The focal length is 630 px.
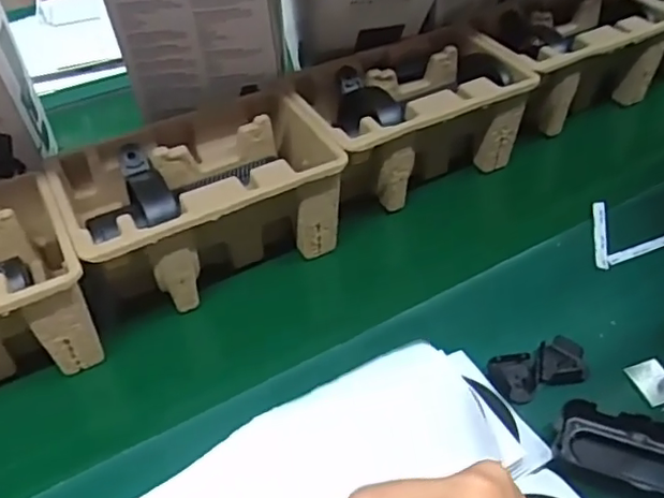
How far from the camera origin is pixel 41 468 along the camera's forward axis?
0.523 meters

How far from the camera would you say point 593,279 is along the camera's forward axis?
1.821 feet

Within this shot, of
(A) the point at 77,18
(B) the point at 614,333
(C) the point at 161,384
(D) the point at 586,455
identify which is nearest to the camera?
(D) the point at 586,455

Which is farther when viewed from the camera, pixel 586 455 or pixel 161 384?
pixel 161 384

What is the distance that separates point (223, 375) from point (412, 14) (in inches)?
16.38

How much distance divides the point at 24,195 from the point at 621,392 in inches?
19.62

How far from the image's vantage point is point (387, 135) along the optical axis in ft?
1.815

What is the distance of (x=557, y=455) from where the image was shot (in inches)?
16.51

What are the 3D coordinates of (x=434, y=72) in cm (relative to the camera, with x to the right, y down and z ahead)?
(11.0, -18.9, 67.0)

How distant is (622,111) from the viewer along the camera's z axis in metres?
0.766

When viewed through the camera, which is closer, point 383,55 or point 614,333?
point 614,333

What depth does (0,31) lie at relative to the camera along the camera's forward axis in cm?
61.8

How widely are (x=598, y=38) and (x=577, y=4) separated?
0.105 m

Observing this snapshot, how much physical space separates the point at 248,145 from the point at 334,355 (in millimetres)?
211

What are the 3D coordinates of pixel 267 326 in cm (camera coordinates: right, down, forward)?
(-6.1, 7.4, 59.9)

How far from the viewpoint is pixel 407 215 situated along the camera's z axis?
0.645 metres

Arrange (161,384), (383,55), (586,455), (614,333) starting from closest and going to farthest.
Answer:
(586,455) < (614,333) < (161,384) < (383,55)

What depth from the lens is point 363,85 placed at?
24.99 inches

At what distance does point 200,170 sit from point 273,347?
179mm

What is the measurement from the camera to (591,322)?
1.713ft

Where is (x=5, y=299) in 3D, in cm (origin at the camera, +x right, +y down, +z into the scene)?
(-21.8, 3.4, 42.7)

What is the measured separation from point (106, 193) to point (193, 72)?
157 millimetres

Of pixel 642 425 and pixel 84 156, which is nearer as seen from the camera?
pixel 642 425
